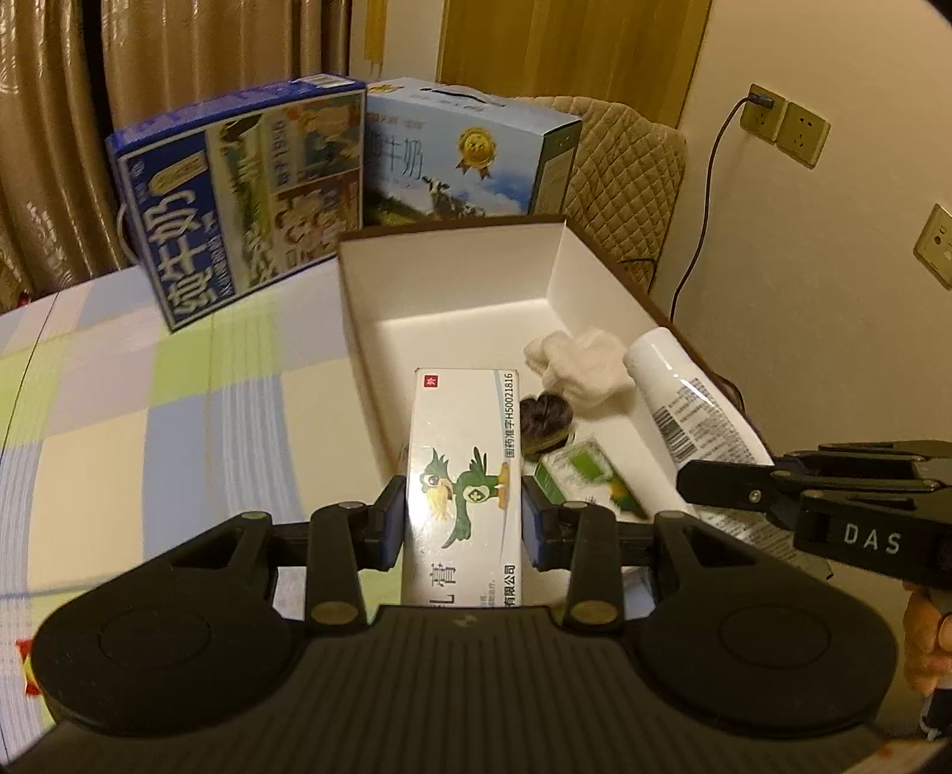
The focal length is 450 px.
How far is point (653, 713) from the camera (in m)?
0.04
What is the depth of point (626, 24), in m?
0.52
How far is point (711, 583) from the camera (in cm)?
6.1
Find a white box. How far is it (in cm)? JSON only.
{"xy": [464, 461], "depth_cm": 14.5}
